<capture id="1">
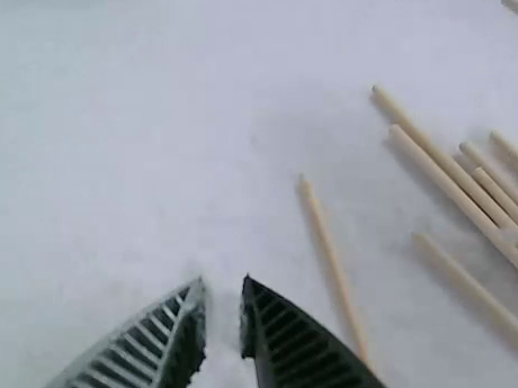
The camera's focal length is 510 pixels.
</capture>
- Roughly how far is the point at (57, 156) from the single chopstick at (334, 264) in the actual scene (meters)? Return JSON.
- {"value_m": 0.182}
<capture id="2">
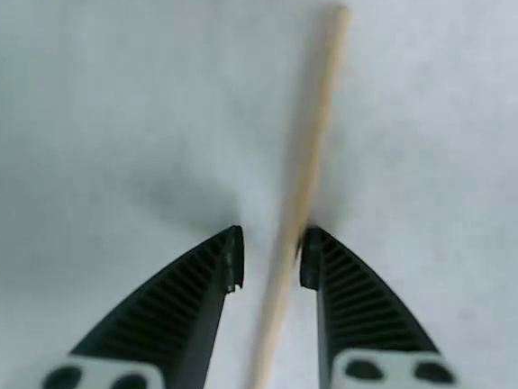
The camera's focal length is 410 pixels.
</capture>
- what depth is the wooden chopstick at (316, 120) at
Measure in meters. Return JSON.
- {"value_m": 0.118}
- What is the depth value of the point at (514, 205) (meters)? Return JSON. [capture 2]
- {"value_m": 0.126}
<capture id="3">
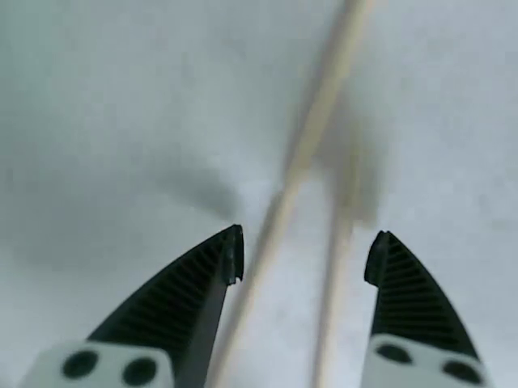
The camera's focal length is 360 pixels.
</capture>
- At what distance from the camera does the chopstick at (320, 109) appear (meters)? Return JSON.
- {"value_m": 0.116}
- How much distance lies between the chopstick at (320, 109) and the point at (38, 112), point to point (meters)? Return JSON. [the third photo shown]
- {"value_m": 0.090}
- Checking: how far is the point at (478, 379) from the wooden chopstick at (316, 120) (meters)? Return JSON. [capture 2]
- {"value_m": 0.114}
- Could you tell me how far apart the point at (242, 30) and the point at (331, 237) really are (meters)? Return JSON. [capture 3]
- {"value_m": 0.078}
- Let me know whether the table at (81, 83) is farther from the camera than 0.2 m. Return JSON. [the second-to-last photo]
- {"value": false}
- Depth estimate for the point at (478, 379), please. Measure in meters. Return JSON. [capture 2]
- {"value_m": 0.148}
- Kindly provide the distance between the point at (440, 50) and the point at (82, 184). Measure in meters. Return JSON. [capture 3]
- {"value_m": 0.124}
